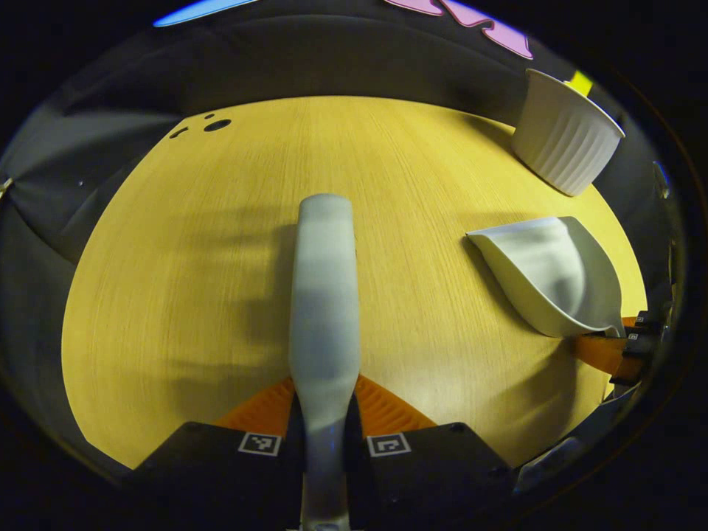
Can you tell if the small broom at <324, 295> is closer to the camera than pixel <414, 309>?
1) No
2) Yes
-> 2)
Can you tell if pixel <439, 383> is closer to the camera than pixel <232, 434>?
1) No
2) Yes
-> 1)
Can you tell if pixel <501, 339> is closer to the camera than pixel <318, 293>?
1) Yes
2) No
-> 2)
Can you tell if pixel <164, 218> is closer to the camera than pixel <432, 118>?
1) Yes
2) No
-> 1)
